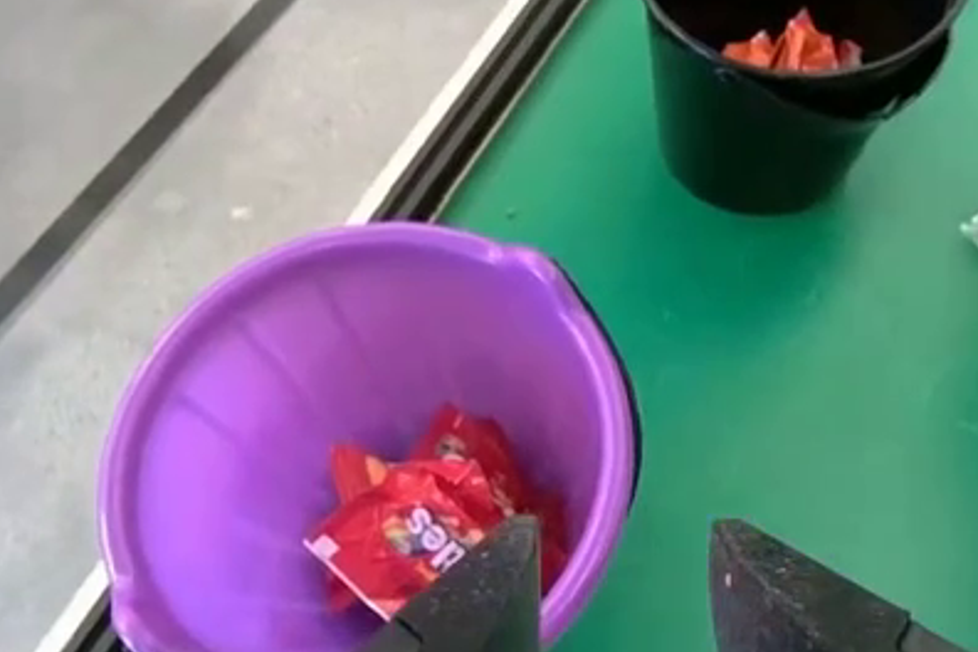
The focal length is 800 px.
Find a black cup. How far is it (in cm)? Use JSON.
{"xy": [764, 132], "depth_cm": 35.7}
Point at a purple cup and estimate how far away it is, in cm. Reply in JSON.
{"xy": [386, 319], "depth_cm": 31.5}
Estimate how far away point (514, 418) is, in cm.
34.8
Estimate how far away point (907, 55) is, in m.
0.323
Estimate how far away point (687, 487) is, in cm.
37.6
